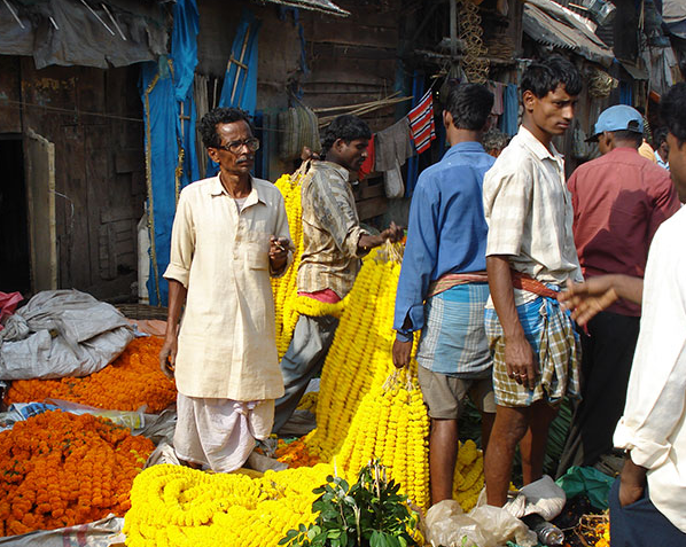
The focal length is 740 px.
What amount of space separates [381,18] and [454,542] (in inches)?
354

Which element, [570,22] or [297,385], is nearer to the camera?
[297,385]

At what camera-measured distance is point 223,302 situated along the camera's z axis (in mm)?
3579

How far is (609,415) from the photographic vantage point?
13.5 ft

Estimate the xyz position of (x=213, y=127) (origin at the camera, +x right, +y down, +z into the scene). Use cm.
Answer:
(-62, -70, 355)

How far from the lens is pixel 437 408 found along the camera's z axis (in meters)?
3.35

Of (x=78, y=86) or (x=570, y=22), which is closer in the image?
(x=78, y=86)

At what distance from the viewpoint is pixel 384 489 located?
2788mm

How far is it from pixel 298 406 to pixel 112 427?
129cm

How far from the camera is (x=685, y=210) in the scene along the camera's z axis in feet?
6.19

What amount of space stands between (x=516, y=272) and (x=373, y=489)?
3.50 ft

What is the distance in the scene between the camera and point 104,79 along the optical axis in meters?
6.56

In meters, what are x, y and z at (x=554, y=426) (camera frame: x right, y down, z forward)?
(1.24, 0.89, 4.29)

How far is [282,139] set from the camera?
26.5 feet

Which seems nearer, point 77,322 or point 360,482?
point 360,482

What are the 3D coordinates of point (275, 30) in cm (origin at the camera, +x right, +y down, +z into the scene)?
(-74, -268, 816)

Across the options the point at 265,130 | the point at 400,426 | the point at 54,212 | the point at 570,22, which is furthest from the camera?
the point at 570,22

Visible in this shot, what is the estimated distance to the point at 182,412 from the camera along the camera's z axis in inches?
148

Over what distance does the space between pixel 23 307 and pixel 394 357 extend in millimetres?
3309

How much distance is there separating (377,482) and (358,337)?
1322mm

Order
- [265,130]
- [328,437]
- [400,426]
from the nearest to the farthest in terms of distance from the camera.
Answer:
[400,426], [328,437], [265,130]

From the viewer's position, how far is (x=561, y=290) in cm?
310

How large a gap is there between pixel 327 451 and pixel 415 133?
7.36 m
